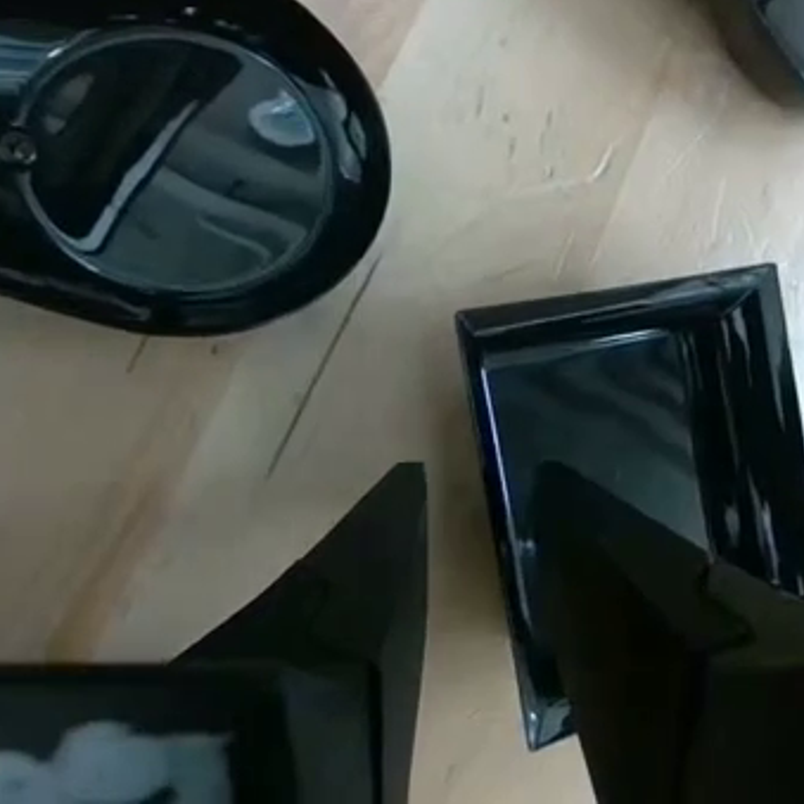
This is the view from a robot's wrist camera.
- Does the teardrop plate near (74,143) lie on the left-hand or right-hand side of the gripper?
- Left
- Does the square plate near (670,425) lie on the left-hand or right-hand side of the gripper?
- Right
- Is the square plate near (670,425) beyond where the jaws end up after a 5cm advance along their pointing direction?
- No
